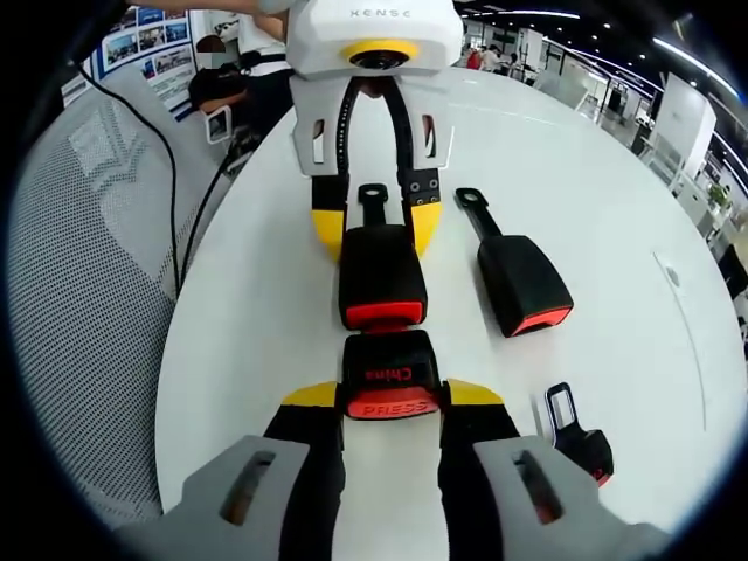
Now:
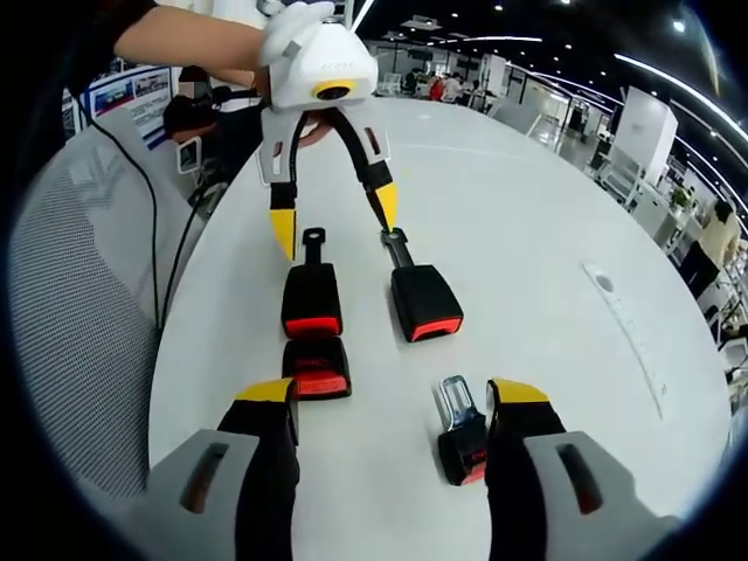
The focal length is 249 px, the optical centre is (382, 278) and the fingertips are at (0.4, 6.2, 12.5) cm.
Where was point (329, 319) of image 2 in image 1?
[408, 304]
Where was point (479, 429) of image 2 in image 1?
[582, 449]
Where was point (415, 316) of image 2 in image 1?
[520, 304]
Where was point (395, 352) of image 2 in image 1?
[488, 347]
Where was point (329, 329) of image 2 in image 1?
[409, 317]
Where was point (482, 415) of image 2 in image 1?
[585, 432]
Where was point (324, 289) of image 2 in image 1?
[398, 263]
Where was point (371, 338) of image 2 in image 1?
[457, 329]
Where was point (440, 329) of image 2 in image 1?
[545, 321]
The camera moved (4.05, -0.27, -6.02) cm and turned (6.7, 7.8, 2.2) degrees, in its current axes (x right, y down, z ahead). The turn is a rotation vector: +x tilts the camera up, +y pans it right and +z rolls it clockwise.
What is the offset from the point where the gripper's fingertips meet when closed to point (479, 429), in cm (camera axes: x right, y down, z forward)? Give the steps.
Same point in image 1: (582, 449)
Lens distortion: too large to triangulate
Depth ≈ 14.2 cm
Right of the camera ≈ 6.8 cm
Down from the camera ≈ 10.6 cm
From the fingertips = (right, down, depth) − fingertips = (6.8, 10.6, 14.2) − (0.4, 6.2, 12.5) = (6.4, 4.4, 1.7) cm
Would closing now pinch that exact spot? no
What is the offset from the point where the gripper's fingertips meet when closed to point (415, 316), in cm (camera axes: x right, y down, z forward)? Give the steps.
Same point in image 1: (520, 304)
Lens distortion: too large to triangulate
Depth ≈ 20.3 cm
Right of the camera = (x − centre x) × depth / focal length = (415 − 382) × 20.3 / 249 = 2.7 cm
Down from the camera = (y − centre y) × depth / focal length = (316 − 278) × 20.3 / 249 = 3.1 cm
From the fingertips = (right, down, depth) − fingertips = (2.7, 3.1, 20.3) − (0.4, 6.2, 12.5) = (2.3, -3.1, 7.8) cm
Would closing now pinch that exact spot? no
